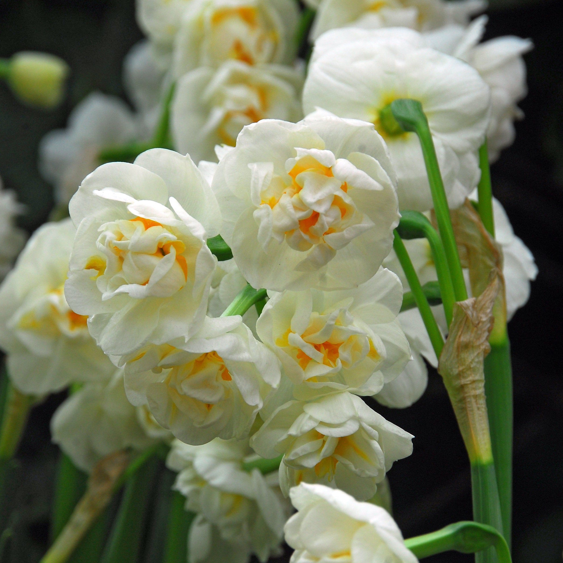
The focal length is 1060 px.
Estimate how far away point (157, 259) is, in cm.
21.6
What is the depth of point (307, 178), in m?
0.217
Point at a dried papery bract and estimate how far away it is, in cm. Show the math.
Position in the image: (470, 369)
Edge pixels: (471, 462), (493, 273)
Size in the image = √((493 − 471)² + (462 − 273)²) = 190 px
Physical size ≈ 4.4 cm
Depth = focal length × physical size ÷ size in the image = 1060 × 4.4 ÷ 190 = 24.5 cm
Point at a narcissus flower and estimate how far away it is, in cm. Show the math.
Position in the image: (142, 250)
Edge pixels: (127, 353), (157, 148)
Size in the image = √((157 − 127)² + (353 − 148)²) = 207 px
Physical size ≈ 4.3 cm
Depth = focal length × physical size ÷ size in the image = 1060 × 4.3 ÷ 207 = 22.0 cm
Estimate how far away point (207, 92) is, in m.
0.350
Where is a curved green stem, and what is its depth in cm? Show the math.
Position in the image: (437, 188)
Edge pixels: (408, 99), (465, 298)
Size in the image = √((465 − 408)² + (298 − 99)²) = 207 px
Physical size ≈ 5.0 cm
Depth = focal length × physical size ÷ size in the image = 1060 × 5.0 ÷ 207 = 25.6 cm
